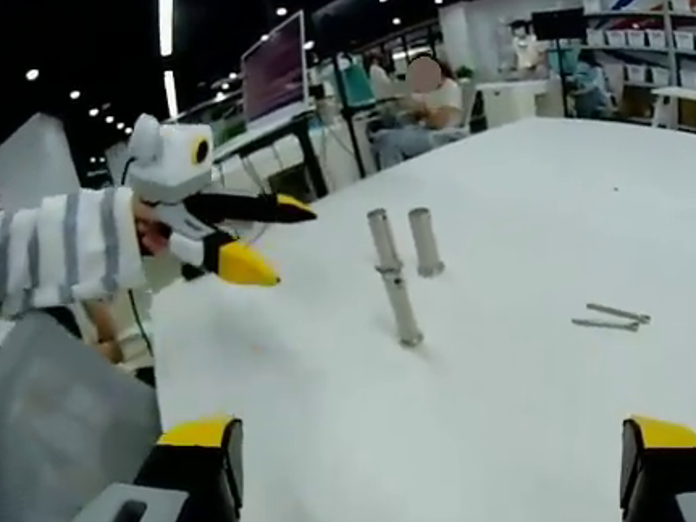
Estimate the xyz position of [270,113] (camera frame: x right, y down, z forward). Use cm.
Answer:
(-21.5, -37.6, 82.0)

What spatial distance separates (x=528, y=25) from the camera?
125.75 inches

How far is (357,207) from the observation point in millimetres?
564

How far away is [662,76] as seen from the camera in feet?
8.483

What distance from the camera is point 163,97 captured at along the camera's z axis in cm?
450.3

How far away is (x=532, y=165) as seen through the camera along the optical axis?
1.712 feet

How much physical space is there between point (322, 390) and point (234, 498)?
0.518 feet

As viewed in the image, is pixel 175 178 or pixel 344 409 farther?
pixel 175 178

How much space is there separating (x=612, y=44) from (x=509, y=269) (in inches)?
213.45

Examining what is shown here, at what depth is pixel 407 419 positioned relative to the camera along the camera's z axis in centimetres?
19.1

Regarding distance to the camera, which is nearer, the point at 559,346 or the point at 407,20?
the point at 559,346

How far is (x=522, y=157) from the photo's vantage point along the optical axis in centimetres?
57.7

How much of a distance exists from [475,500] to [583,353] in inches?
4.76

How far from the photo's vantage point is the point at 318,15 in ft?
5.810

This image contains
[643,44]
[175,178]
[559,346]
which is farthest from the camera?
[643,44]

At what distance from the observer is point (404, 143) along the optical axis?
81.08 inches

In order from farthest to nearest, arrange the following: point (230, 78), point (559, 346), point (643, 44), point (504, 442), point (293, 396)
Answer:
1. point (230, 78)
2. point (643, 44)
3. point (293, 396)
4. point (559, 346)
5. point (504, 442)

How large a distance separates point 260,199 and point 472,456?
30.0cm

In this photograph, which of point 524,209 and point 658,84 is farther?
point 658,84

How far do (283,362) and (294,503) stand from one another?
0.129 m

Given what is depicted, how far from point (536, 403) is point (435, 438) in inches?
2.51

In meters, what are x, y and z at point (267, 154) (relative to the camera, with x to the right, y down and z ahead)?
(-0.505, -0.632, 1.962)

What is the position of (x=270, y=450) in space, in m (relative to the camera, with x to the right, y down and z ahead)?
(-0.058, 0.123, 0.201)
